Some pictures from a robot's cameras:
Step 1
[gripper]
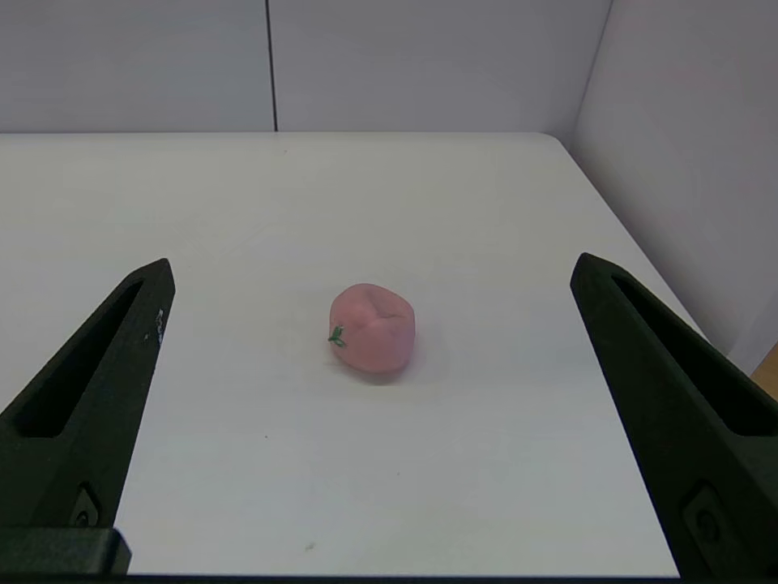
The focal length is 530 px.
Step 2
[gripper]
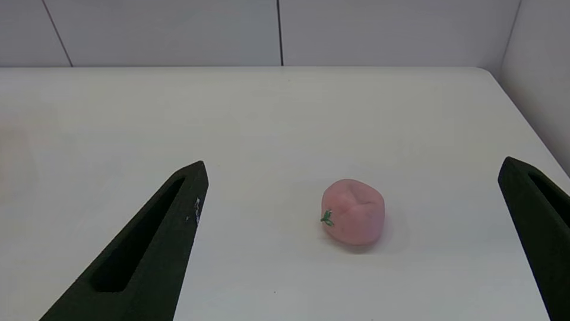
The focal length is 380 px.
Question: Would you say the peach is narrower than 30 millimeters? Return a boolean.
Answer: False

